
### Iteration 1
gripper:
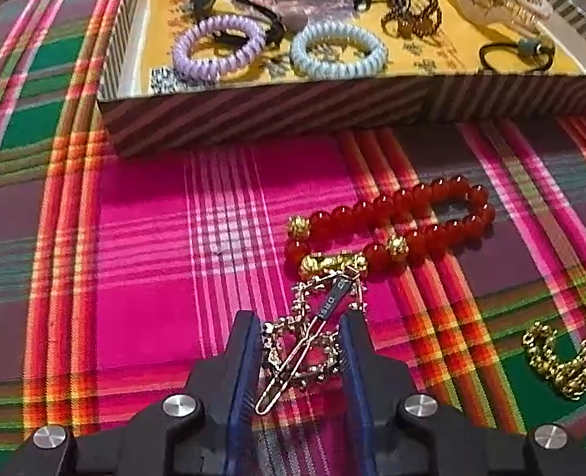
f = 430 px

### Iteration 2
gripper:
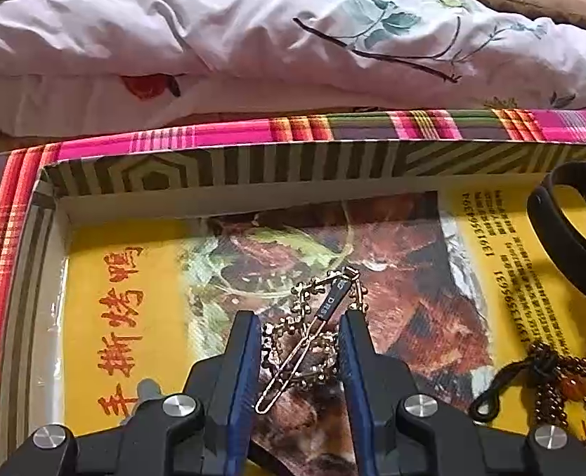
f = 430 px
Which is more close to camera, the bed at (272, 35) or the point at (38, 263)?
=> point at (38, 263)
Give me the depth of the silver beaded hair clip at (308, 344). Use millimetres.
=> 140
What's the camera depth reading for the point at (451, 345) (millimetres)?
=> 155
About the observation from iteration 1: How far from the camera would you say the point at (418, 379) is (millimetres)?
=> 139
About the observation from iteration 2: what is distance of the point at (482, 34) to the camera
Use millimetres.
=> 422
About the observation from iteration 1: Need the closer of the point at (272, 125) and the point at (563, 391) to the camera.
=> point at (563, 391)
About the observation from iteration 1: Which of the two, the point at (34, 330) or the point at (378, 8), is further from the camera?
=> point at (378, 8)
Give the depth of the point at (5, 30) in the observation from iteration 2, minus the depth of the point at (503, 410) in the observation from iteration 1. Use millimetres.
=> 214
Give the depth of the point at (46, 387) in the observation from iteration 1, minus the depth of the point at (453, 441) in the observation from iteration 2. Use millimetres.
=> 62
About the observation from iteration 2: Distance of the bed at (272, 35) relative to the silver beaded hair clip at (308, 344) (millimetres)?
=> 351
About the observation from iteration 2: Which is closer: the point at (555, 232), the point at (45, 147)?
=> point at (555, 232)
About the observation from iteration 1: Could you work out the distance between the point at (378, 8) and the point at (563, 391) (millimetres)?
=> 264
